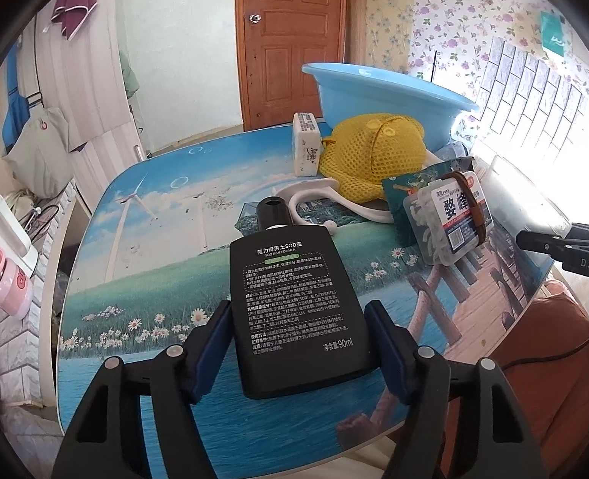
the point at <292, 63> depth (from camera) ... 53.4 in.
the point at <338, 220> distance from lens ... 6.9 in.
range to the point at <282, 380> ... 3.1 in.
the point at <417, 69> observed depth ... 42.8 in.
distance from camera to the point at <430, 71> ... 40.1 in.
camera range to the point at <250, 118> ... 60.5 in.
